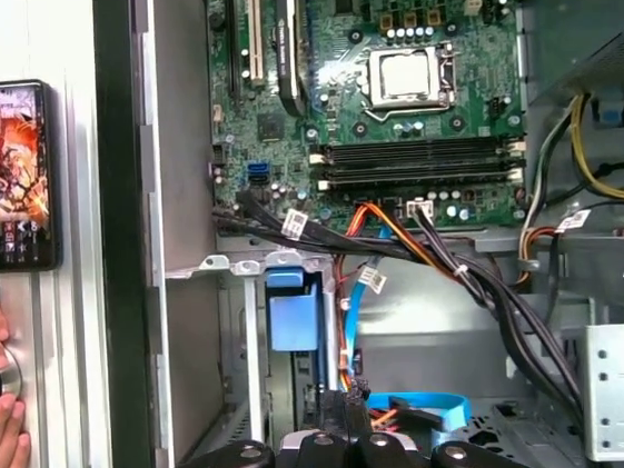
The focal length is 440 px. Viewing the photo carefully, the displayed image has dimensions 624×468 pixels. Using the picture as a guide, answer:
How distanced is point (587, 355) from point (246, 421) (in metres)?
0.221

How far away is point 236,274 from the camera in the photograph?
0.212 m

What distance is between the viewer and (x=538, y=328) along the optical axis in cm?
25.4

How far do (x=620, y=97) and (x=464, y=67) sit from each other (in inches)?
4.73

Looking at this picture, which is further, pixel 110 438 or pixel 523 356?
pixel 523 356

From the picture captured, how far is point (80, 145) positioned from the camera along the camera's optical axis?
0.391 meters

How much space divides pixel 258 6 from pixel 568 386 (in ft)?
1.106

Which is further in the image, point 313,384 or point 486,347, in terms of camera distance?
point 486,347

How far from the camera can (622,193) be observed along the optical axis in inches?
11.46

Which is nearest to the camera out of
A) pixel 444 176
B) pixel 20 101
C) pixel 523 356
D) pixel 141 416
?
pixel 141 416

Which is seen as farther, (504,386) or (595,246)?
(504,386)

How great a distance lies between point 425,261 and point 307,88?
0.492 feet

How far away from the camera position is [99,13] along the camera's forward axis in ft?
0.670

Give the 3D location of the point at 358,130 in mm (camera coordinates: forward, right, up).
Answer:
(349, 37, 82)

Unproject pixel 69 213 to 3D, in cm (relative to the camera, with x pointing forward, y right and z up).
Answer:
(39.1, -21.6, 1.8)

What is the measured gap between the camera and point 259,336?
221 mm

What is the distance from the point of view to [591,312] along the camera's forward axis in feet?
0.822

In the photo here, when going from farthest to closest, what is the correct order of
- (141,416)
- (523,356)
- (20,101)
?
(20,101), (523,356), (141,416)

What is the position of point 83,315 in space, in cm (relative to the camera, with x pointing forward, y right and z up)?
(39.1, -20.3, -7.2)

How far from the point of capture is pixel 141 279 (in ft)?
0.661

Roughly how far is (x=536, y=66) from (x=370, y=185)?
0.507 feet

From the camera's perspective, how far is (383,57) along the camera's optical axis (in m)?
0.345

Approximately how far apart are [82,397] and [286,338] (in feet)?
0.919
